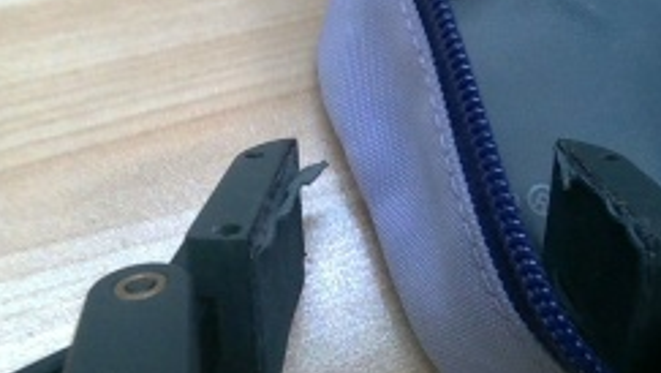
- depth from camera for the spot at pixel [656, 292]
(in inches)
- Roughly 2.5 inches.
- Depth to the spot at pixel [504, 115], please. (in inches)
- Roughly 4.2 inches.
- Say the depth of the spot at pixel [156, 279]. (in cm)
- Roughly 7.4 centimeters.
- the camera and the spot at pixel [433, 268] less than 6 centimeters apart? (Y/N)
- N.
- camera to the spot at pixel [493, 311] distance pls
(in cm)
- Roughly 7.5 centimeters.
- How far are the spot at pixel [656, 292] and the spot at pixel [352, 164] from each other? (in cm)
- Roughly 6.0 centimeters.
